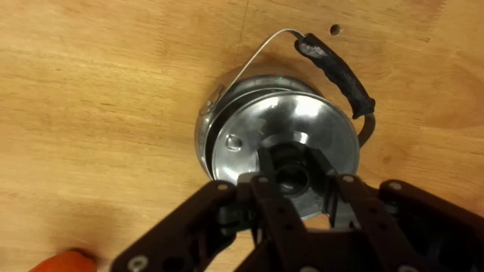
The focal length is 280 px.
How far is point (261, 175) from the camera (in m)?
0.129
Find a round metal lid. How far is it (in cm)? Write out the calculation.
Location: (288, 116)
Edges: (215, 141), (354, 129)
Size in the image = sqrt((354 - 215)^2 + (141 - 129)^2) = 140 px
Real size: about 8.7 cm
Distance = focal length * real size / size in the image = 280 * 8.7 / 140 = 17.4 cm
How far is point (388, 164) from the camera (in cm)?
29.6
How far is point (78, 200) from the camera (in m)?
0.292
